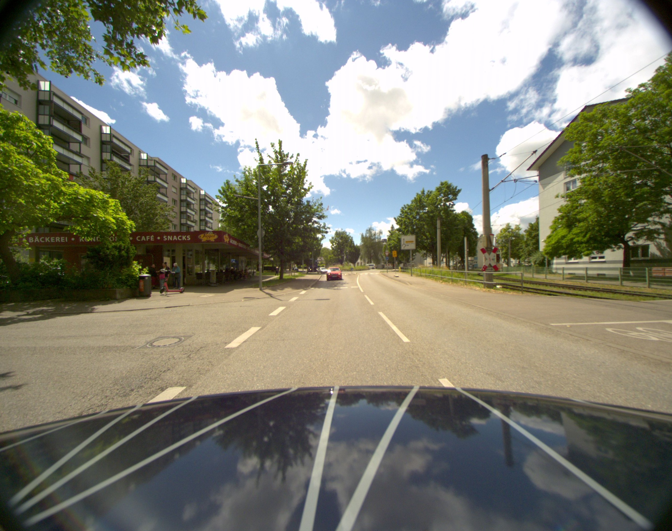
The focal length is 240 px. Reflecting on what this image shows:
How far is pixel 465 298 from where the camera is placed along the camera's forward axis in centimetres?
1054

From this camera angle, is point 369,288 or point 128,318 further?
point 369,288

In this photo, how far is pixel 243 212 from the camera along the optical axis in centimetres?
2040

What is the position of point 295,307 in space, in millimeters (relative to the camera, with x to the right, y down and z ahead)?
(-1724, 1610, 9779)

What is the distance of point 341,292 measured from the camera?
1476cm

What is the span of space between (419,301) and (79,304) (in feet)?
47.6

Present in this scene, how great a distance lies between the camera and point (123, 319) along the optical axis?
794 cm

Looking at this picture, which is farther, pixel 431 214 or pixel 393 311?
pixel 431 214

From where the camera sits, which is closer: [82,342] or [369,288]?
[82,342]

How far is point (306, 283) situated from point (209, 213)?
2432 inches

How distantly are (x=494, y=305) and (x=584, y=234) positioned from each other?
17469 millimetres

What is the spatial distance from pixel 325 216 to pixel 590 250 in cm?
2222

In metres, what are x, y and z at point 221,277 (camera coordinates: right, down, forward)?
(-9.61, 0.78, 19.53)

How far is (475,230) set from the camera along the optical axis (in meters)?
59.6

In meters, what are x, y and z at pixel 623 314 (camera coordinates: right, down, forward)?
(8.18, 1.33, 6.75)

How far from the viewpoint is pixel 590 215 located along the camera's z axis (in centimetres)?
1673

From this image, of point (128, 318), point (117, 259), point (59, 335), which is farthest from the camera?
point (117, 259)

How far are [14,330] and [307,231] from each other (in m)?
19.3

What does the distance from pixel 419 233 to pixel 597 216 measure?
2179 centimetres

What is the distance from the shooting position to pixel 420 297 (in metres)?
11.6

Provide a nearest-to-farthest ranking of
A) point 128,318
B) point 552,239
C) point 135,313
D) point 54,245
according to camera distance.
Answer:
point 128,318
point 135,313
point 54,245
point 552,239

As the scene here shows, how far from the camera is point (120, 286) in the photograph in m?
11.0

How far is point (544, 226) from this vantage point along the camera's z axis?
30795 mm
